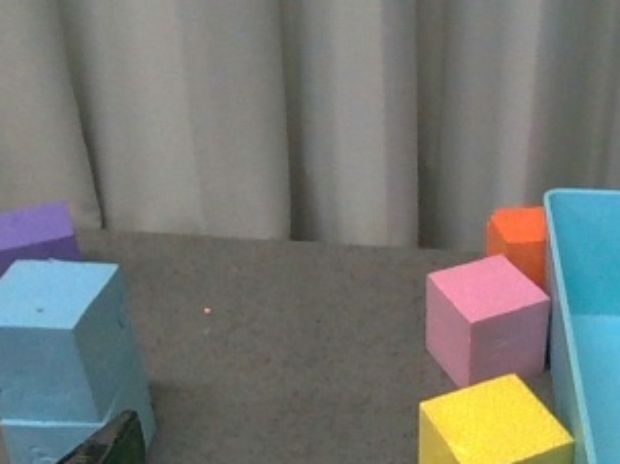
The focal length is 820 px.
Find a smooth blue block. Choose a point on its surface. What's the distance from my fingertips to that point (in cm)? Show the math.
Where the fingertips would meet: pixel (459, 434), depth ≈ 10.0 cm
Smooth blue block: pixel (52, 342), depth ≈ 39.1 cm
Forward = object depth − fingertip depth = 39.1 − 10.0 = 29.1 cm
Right of the fingertips ≈ -17.3 cm
Down from the fingertips ≈ 2.1 cm
Total distance = √(forward² + right² + down²) = √(29.1² + (-17.3)² + 2.1²) = 33.9 cm
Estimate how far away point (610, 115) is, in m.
0.707
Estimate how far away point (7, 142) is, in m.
0.674
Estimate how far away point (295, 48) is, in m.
0.660
